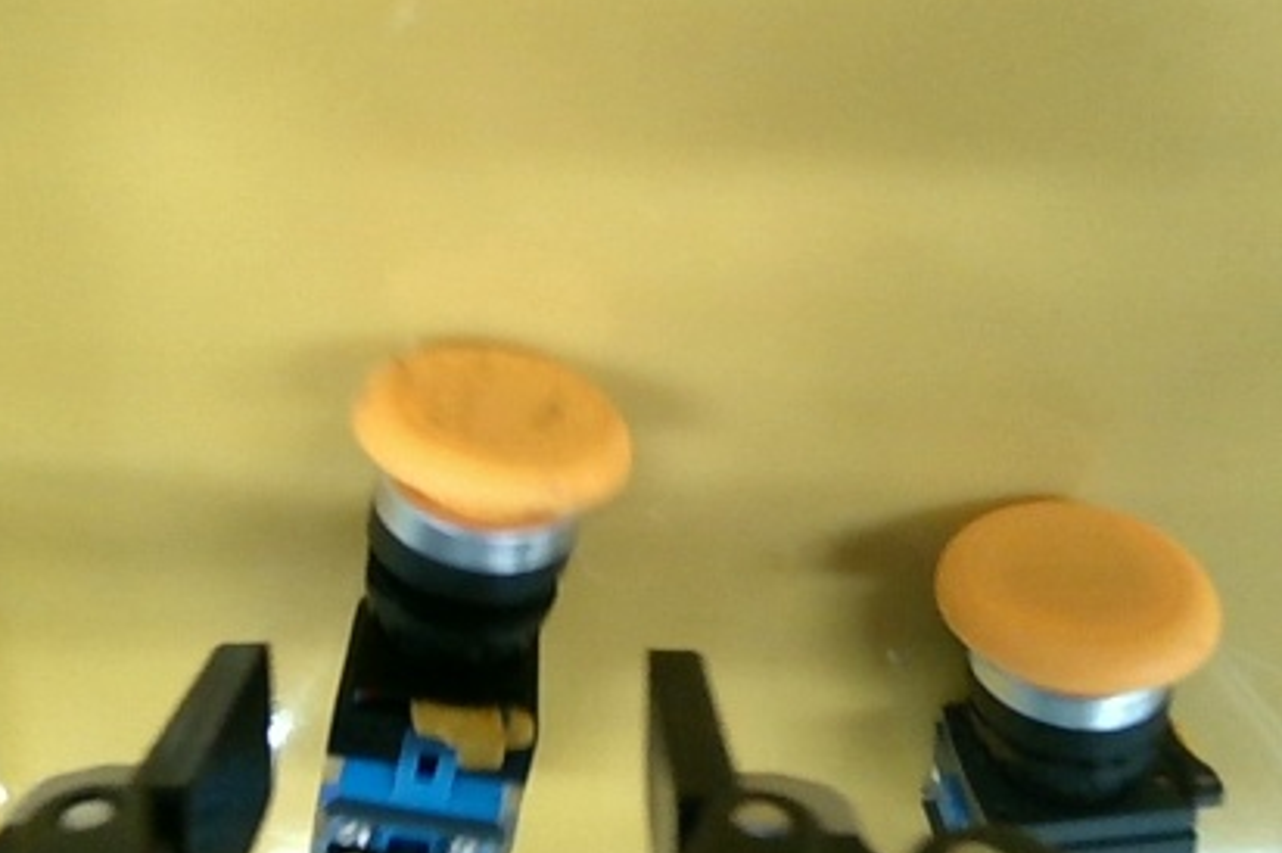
Prompt: Give your best guess for how wide the yellow button at x=474, y=462 is. Measure in m. A rough figure will do.
Response: Approximately 0.04 metres

Prompt: From where this photo was taken, how far away is the yellow button at x=474, y=462, in m? A rough figure will do.
Response: Approximately 0.17 metres

